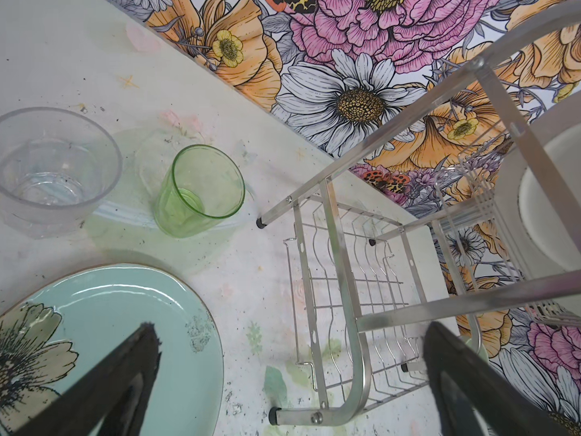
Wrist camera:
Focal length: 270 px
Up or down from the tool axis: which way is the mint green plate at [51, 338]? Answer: Down.
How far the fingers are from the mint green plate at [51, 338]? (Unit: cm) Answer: Approx. 24.2 centimetres.
